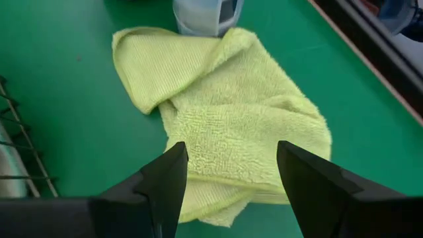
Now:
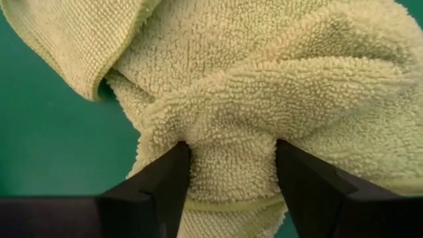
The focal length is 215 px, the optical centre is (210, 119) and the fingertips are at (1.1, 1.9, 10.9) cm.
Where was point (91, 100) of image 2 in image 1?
[145, 113]
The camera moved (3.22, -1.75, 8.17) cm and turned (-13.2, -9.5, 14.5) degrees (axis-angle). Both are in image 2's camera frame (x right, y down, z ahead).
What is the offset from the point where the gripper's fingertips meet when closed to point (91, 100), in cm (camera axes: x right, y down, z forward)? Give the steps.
Match in image 1: (145, 113)
Lens distortion: small
Corrected for the turn = (145, 113) rotated by (13.2, 9.5, -14.5) degrees = (175, 76)
Disparity in x = 175 - 91 = 84 px
Pixels from centre = 175 - 210 = -35 px
Depth = (focal length · move right - pixels from centre · move ahead) / disparity = (215 · 3.22 - (-35) · 8.17) / 84 = (692.3 - (-285.95)) / 84 = 978.25 / 84 = 11.6 cm
Right of the camera = (x - centre x) · depth / focal length = (91 - 210) · 11.6 / 215 = -6.4 cm
Down from the camera = (y - centre y) · depth / focal length = (100 - 119) · 11.6 / 215 = -1.0 cm
From the fingertips = (right, down, depth) - fingertips = (-6.4, -1.0, 11.6) - (1.1, 1.9, 10.9) = (-7.5, -2.9, 0.7) cm
Is that point where the fingertips would close? no
